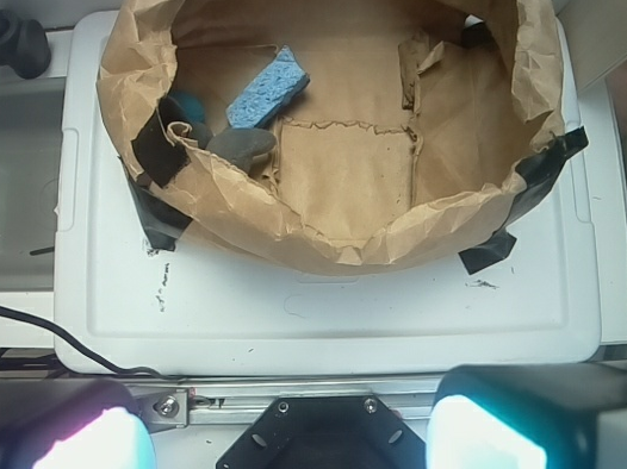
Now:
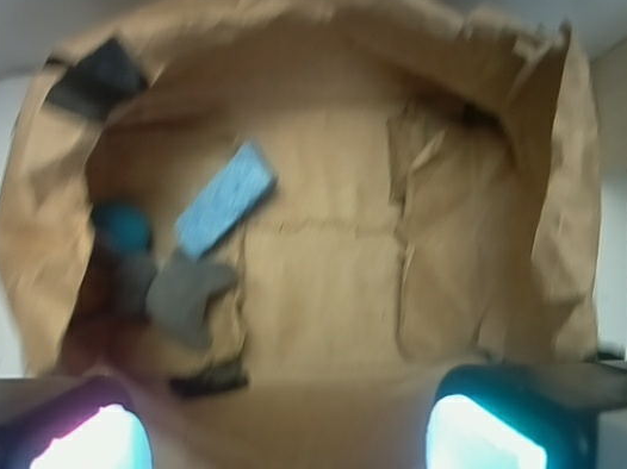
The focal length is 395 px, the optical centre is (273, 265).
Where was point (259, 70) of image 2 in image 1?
[296, 1]
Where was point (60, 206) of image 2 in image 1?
[156, 41]
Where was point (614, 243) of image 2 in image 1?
[600, 151]
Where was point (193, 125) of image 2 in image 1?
[242, 45]
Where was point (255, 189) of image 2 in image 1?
[292, 82]
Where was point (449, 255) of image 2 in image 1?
[454, 150]
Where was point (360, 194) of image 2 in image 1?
[377, 101]
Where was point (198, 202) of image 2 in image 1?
[246, 93]
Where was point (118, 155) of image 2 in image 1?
[181, 67]
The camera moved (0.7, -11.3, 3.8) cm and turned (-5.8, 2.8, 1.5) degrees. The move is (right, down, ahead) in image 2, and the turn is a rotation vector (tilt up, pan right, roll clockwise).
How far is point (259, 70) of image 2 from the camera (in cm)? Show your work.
Same point in image 1: (296, 1)
Lens distortion: too large to triangulate
Estimated depth ≈ 22.9 cm
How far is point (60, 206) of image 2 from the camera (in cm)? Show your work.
Same point in image 1: (156, 41)
Lens distortion: too large to triangulate
Estimated depth ≈ 14.7 cm
